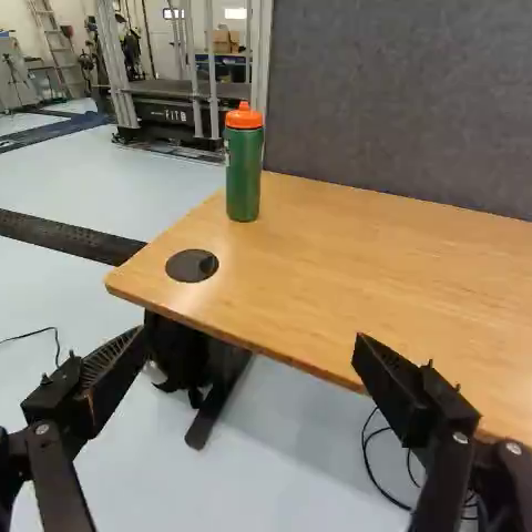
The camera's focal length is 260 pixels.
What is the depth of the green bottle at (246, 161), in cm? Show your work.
Physical span ≈ 6.9 cm
Opposite edges: (226, 161), (262, 161)
Span in the image = 262 − 226 = 36 px
Distance from the camera = focal length × physical span / span in the image = 260 × 6.9 / 36 = 49.8 cm
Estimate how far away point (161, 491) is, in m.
0.792
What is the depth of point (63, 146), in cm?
328.6
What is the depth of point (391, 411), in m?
0.134
